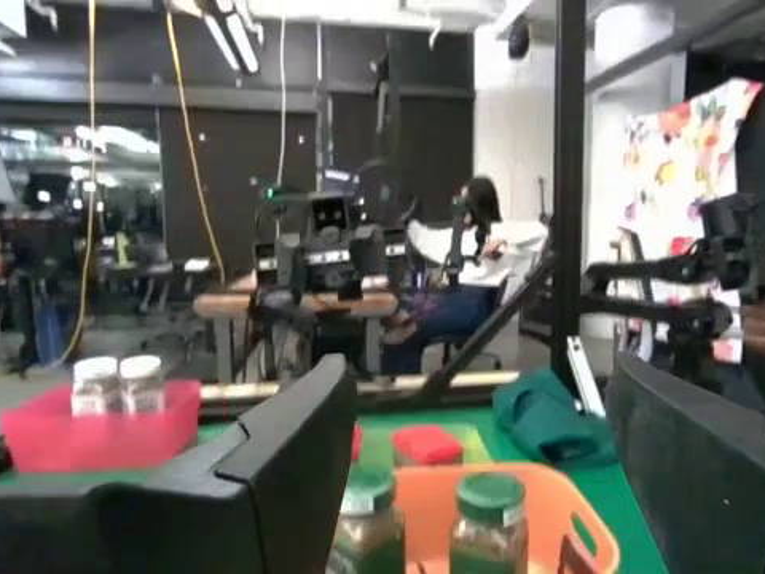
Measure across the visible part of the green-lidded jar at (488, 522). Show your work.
True size ≈ 4.7 cm
Endpoints: (456, 522), (526, 522)
Size in pixels = 526 − 456 = 70 px
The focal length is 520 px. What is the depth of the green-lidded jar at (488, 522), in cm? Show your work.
Distance from the camera = focal length × true size ÷ size in pixels = 520 × 4.7 ÷ 70 = 34.9 cm
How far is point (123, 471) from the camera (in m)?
0.635
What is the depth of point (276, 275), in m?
0.615
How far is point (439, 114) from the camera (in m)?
3.829
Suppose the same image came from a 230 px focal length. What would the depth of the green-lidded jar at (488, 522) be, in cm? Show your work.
Distance from the camera = focal length × true size ÷ size in pixels = 230 × 4.7 ÷ 70 = 15.4 cm
